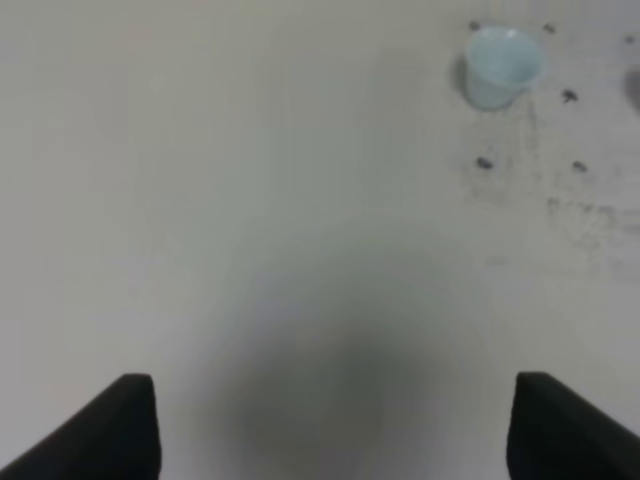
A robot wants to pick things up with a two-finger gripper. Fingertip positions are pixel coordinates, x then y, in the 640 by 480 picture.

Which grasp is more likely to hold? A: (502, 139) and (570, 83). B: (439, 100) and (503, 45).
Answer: B

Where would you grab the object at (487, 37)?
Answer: [[444, 64], [544, 101]]

